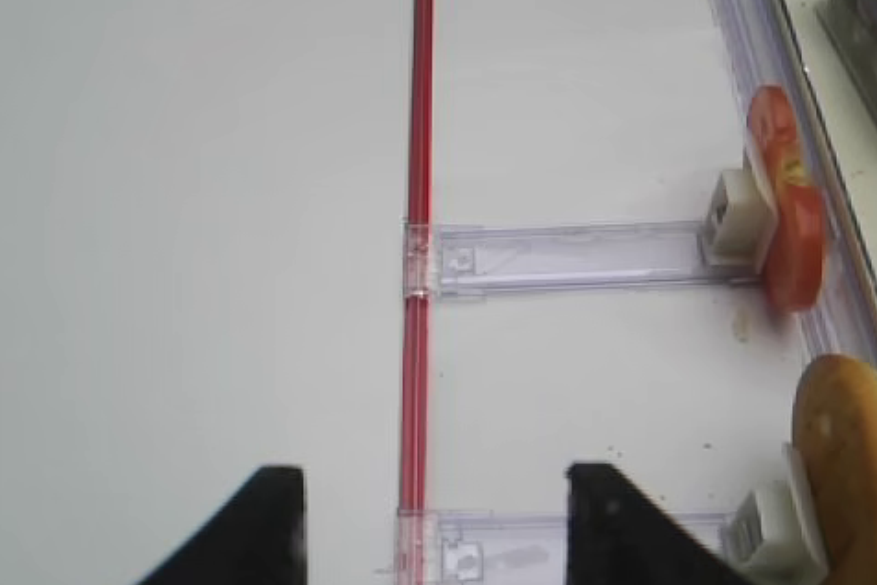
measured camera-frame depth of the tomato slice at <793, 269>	13.3 in.
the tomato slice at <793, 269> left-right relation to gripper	Right.
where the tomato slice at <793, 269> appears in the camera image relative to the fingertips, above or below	Above.
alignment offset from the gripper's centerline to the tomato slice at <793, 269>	Right: 5.4 in; down: 1.4 in.
